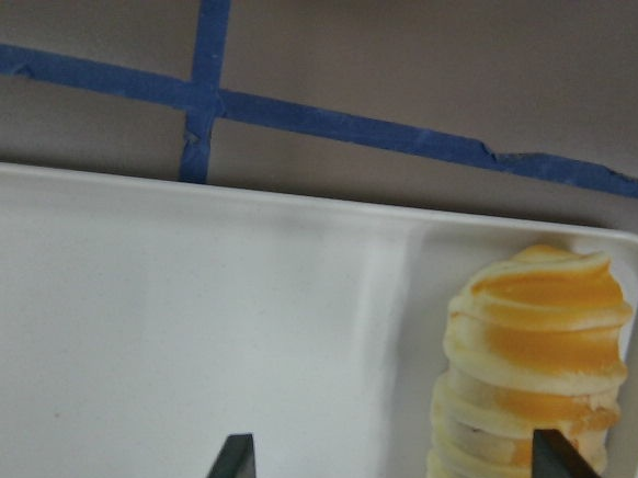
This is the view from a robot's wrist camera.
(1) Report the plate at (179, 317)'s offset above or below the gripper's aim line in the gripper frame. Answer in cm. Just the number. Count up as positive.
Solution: 3.3
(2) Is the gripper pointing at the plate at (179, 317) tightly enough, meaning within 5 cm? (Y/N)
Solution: N.
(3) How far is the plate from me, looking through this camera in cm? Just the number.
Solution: 19.5
